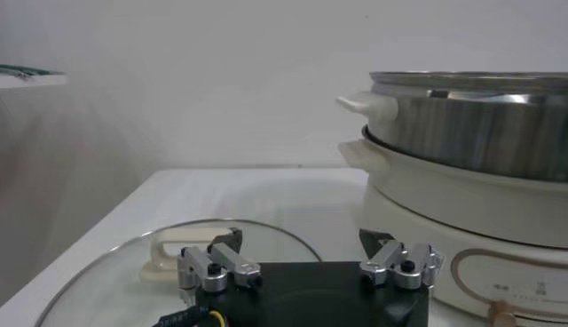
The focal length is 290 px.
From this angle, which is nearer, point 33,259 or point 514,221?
point 514,221

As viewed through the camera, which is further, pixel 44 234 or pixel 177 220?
pixel 44 234

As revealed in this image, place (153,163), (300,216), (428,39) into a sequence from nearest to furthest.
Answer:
(300,216) → (428,39) → (153,163)

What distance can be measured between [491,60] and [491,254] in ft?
1.79

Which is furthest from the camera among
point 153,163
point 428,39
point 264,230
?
point 153,163

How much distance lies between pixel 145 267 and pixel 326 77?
49.5 centimetres

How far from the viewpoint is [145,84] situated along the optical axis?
0.62 m

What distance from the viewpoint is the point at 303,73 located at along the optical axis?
620 mm

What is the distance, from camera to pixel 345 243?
1.306 feet

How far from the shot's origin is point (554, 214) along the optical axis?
21.9cm

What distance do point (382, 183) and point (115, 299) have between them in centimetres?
30.4

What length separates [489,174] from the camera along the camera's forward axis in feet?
0.74

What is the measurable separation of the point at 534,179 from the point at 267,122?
50.6cm

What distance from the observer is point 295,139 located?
669mm

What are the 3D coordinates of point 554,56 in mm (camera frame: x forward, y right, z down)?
(622, 575, -236)

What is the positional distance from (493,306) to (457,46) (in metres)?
0.54

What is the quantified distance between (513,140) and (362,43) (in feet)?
1.48

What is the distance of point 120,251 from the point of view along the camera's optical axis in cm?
36.9

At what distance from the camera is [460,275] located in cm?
26.3

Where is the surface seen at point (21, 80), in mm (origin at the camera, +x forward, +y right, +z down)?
(414, -380, -123)

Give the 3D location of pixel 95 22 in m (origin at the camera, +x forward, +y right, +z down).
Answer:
(0.578, -0.384, -0.287)

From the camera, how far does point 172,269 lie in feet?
0.97
